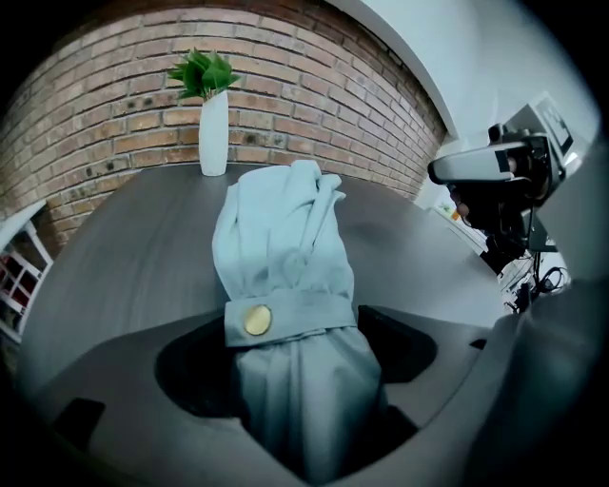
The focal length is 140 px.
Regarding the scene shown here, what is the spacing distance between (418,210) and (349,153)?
1.466ft

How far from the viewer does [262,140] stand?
0.430 meters

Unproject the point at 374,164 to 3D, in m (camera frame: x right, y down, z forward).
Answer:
(0.402, -0.437, 0.717)

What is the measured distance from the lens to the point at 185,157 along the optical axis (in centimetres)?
34.5

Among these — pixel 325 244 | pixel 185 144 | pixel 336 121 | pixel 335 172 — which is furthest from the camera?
pixel 335 172

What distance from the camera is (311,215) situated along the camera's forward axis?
0.093 m

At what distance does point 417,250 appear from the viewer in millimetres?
276

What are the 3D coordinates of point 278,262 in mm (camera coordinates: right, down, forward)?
(-15, 12, 81)

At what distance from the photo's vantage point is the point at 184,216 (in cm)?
17.7

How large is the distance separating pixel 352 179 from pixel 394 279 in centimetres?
61.2

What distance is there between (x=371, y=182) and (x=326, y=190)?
863 mm

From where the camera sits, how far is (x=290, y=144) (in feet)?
1.578

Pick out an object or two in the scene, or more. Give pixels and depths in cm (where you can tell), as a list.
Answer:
- folded umbrella (281, 238): 8.6 cm
- strap (295, 320)

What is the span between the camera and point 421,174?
100.3cm

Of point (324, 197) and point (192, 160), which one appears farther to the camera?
point (192, 160)

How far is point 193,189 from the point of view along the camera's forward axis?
0.798 feet

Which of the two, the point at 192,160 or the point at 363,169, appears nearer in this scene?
the point at 192,160

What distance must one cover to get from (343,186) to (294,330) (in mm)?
517
